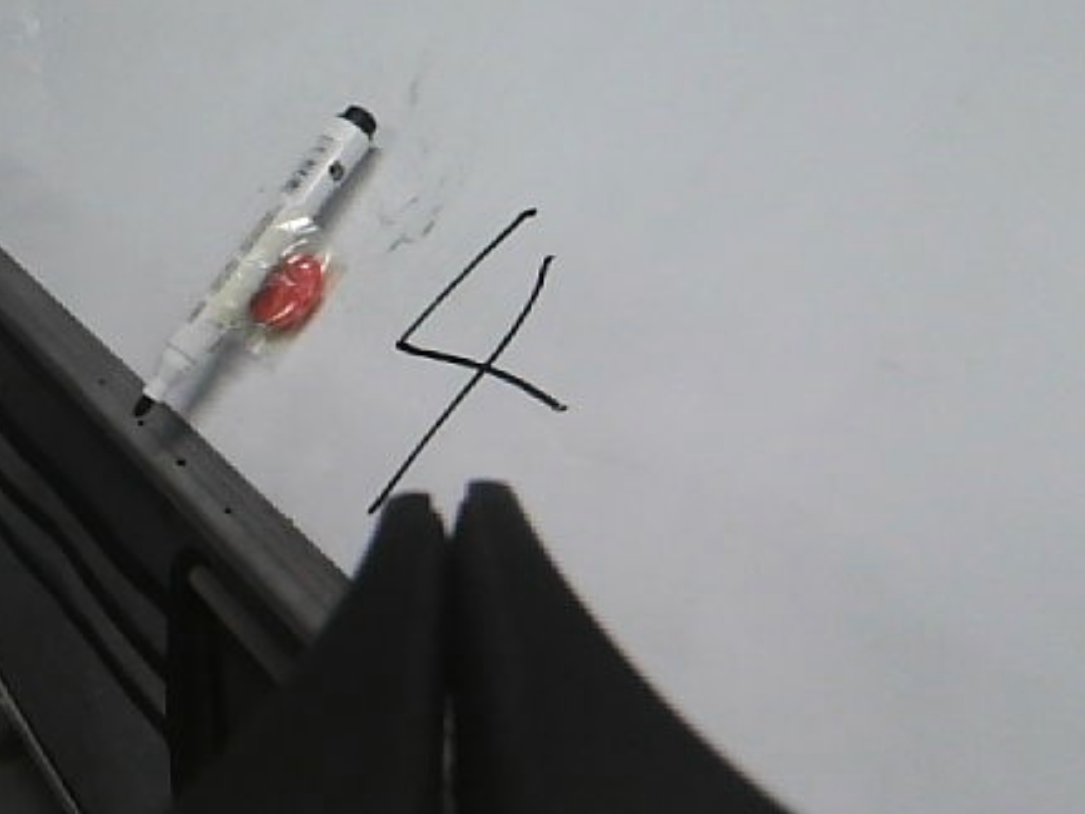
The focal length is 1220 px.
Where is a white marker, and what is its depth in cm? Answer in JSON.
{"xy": [339, 149], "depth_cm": 42.0}
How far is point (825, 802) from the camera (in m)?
0.26
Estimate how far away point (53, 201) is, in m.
0.54
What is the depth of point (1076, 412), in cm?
27.4
